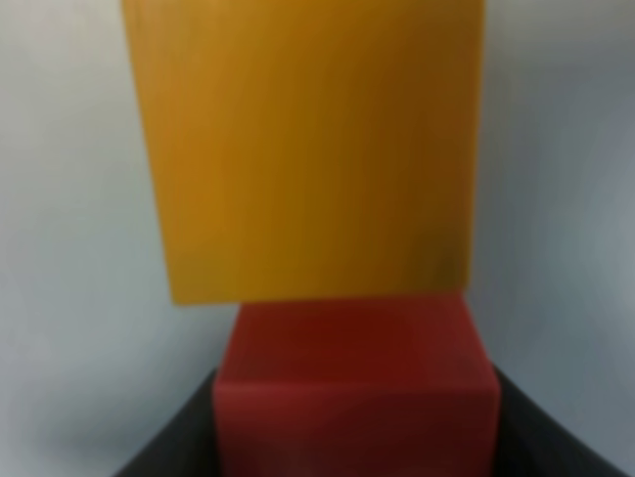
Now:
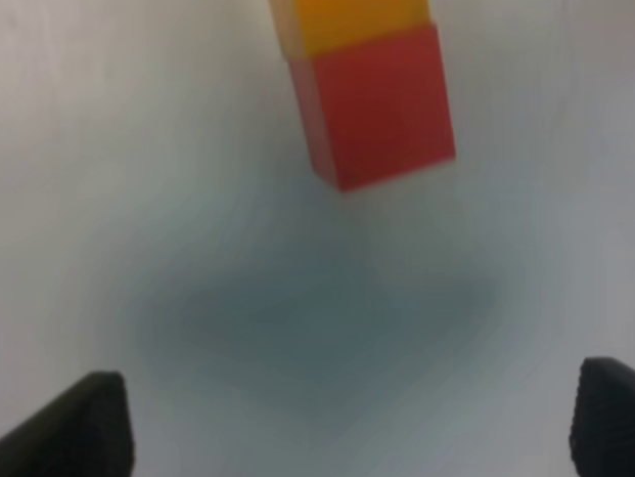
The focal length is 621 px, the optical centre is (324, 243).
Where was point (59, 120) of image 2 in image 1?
out of view
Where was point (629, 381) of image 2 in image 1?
on the gripper
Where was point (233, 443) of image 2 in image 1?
out of view
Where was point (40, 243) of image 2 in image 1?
out of view
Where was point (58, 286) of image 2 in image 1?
out of view
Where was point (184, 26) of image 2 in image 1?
[23, 80]
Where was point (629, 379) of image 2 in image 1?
on the gripper
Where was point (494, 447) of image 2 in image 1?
out of view
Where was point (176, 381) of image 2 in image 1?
out of view
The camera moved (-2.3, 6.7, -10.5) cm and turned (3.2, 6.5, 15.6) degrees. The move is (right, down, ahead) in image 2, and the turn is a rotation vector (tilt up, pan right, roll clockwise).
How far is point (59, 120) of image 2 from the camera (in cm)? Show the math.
Same point in image 1: out of view, so can't triangulate
Estimated depth ~ 20.4 cm
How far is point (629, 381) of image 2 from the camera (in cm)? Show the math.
Same point in image 1: it moves with the camera, so can't triangulate
Estimated depth ~ 10.4 cm
